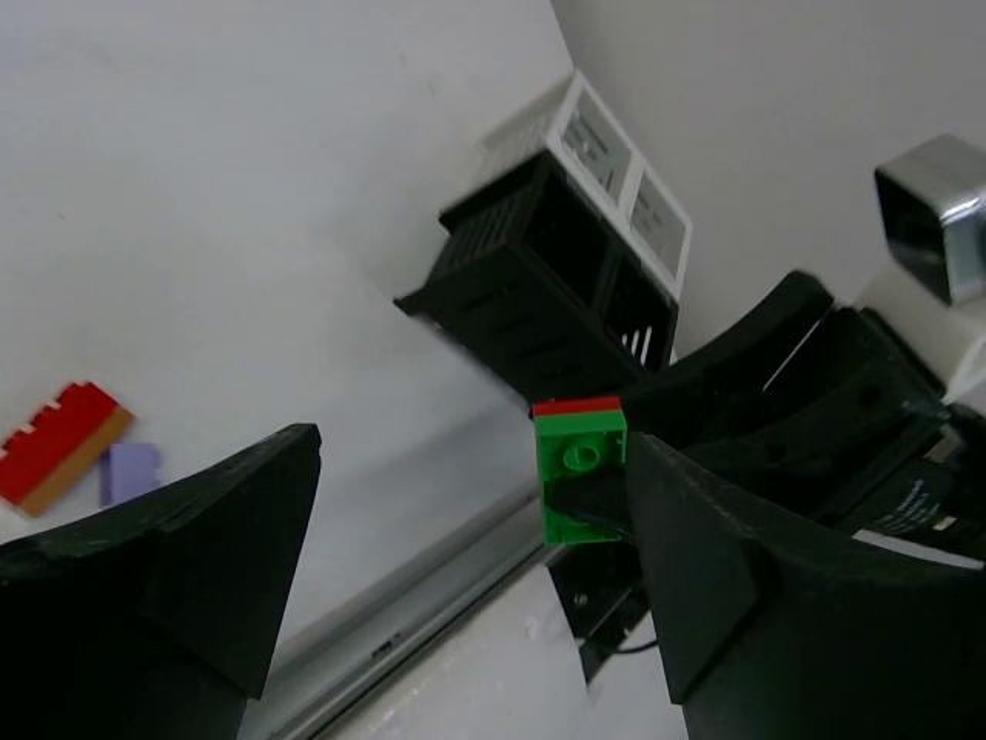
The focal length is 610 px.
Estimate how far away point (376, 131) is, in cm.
50.6
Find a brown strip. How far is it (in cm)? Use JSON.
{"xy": [111, 430], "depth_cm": 30.3}
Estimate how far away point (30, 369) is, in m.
0.310
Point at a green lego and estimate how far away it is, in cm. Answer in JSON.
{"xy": [576, 443], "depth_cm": 21.6}
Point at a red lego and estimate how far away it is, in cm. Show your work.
Location: (50, 454)
Opposite edges: (31, 420), (83, 472)
Apparent size = √((83 − 31)² + (472 − 420)²) = 74 px
Real size ≈ 3.5 cm
Depth = focal length × real size / apparent size = 610 × 3.5 / 74 = 28.9 cm
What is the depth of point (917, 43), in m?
0.566
